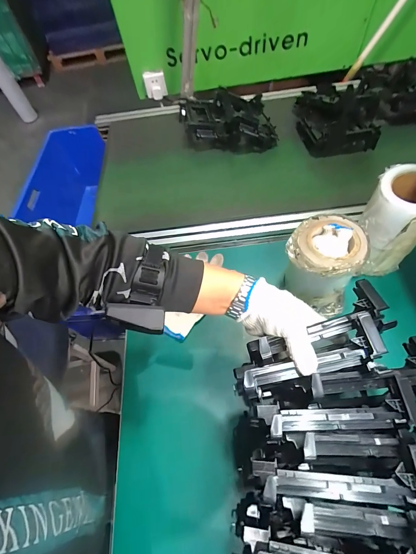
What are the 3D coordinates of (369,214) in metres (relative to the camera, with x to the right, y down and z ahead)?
(0.301, -0.116, 0.513)

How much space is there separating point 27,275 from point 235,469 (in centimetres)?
44.9

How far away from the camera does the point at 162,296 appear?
1.166ft

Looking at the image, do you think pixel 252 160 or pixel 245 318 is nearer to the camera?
pixel 245 318

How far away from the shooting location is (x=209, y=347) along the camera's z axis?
573 millimetres

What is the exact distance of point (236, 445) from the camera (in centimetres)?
47.9

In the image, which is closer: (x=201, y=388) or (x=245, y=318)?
(x=245, y=318)

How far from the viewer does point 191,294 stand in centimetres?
35.9

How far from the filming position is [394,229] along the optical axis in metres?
0.477

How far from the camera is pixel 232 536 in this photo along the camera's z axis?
42.2 centimetres

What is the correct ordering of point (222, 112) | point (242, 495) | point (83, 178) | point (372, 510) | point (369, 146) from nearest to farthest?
point (372, 510) → point (242, 495) → point (369, 146) → point (222, 112) → point (83, 178)

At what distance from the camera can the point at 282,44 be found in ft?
3.649

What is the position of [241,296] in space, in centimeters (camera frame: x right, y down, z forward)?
(4.4, 2.5, 35.8)

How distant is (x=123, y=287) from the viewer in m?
0.324

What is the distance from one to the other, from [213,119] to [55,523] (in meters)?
0.914

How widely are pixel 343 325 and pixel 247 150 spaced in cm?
63.1

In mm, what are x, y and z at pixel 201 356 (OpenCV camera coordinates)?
(-14, 164, 564)

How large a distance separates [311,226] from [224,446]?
41.9 centimetres

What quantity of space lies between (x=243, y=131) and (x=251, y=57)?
695 mm

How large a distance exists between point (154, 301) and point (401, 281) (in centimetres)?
54.7

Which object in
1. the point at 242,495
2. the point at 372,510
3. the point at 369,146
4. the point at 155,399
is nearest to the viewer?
the point at 372,510

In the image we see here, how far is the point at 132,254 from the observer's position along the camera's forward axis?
1.059 feet
